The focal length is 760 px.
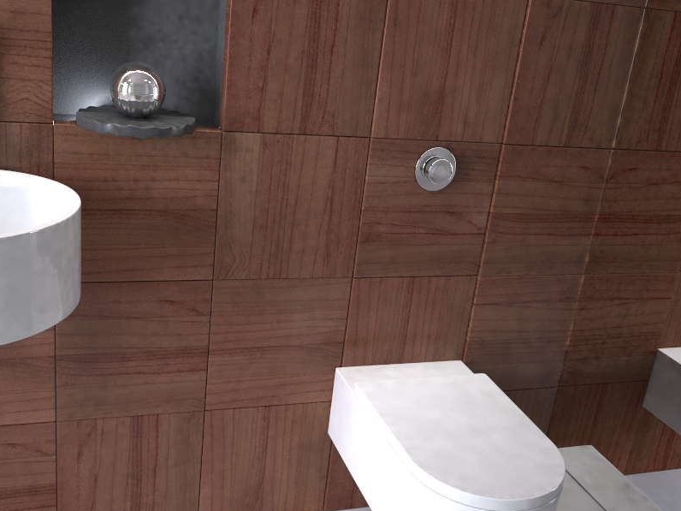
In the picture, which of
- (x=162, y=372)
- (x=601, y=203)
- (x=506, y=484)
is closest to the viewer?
(x=506, y=484)

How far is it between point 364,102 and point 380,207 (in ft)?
0.77

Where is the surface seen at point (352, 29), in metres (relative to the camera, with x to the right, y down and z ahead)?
(0.02, -0.45, 1.51)

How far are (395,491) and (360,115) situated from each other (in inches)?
29.8

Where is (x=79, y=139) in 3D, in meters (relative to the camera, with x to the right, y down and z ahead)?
(-0.49, -0.22, 1.41)

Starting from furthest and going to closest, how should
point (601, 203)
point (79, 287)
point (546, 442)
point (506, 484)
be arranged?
1. point (601, 203)
2. point (546, 442)
3. point (506, 484)
4. point (79, 287)

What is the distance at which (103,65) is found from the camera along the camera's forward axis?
58.4 inches

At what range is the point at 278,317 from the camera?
1680mm

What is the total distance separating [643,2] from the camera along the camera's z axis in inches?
66.5

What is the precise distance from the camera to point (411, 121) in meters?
1.61

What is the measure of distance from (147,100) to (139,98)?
1cm

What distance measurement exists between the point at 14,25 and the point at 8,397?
74cm

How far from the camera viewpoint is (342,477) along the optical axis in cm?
189

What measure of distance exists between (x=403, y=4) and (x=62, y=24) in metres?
0.67

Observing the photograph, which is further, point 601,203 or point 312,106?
point 601,203

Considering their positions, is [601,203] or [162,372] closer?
[162,372]

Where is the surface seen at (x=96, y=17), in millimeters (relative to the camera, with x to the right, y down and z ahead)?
(-473, -460, 1450)

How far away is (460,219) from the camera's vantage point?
1.74 metres

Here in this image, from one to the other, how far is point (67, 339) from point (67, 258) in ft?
1.38

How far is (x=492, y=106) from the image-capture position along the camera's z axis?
1664mm

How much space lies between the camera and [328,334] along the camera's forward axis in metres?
1.74

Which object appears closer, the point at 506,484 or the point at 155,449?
the point at 506,484

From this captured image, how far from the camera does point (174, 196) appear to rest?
4.94 feet
